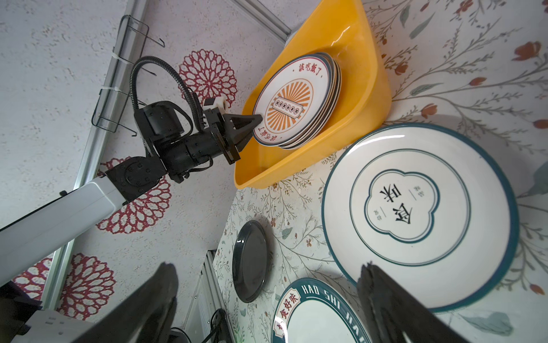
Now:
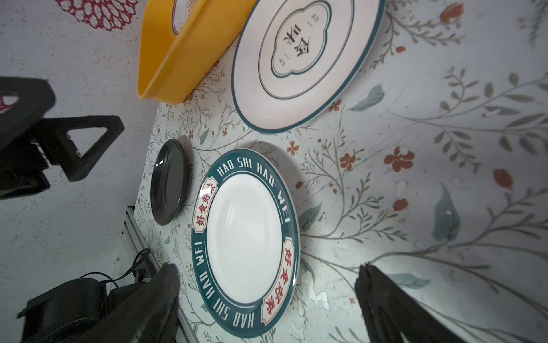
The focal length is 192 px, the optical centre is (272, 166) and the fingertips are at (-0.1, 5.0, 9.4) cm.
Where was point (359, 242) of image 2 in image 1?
out of view
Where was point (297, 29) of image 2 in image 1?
[397, 191]
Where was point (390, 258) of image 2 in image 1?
out of view
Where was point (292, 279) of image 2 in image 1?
out of view
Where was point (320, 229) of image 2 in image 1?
out of view
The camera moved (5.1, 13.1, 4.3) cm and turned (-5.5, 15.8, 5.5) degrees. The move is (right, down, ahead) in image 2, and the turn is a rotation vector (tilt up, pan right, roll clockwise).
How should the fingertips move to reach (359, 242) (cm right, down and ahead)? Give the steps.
Match in image 1: out of view, so can't triangulate
Depth by eye: about 14.3 cm
Right of the camera: about 6.5 cm
Down from the camera: about 5.3 cm
From the fingertips = (right, down, depth) - fingertips = (6.5, 5.3, 14.3) - (-0.1, 5.0, 9.4) = (6.6, 0.3, 4.9) cm
If I closed now, would that point be between the fingertips? no
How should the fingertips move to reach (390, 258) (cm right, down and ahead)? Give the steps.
Match in image 1: out of view, so can't triangulate
Depth by eye: about 12.9 cm
Right of the camera: about 8.0 cm
Down from the camera: about 5.8 cm
From the fingertips = (right, down, depth) - fingertips = (8.0, 5.8, 12.9) - (-0.1, 5.0, 9.4) = (8.1, 0.8, 3.5) cm
If I closed now, would that point be between the fingertips? no
